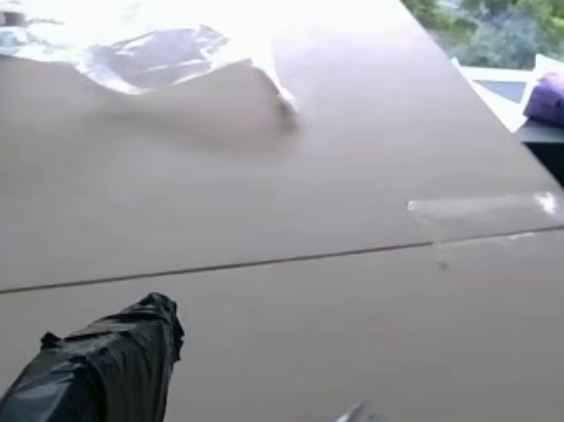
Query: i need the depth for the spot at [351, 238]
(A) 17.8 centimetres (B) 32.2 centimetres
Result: (B)
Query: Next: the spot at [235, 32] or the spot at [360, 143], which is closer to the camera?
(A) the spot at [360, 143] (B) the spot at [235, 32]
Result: (A)
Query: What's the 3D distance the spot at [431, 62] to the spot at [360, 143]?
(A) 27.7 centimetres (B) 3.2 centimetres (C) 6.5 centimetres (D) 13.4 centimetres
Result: (D)
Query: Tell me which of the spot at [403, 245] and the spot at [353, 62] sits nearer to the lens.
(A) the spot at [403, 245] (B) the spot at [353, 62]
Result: (A)
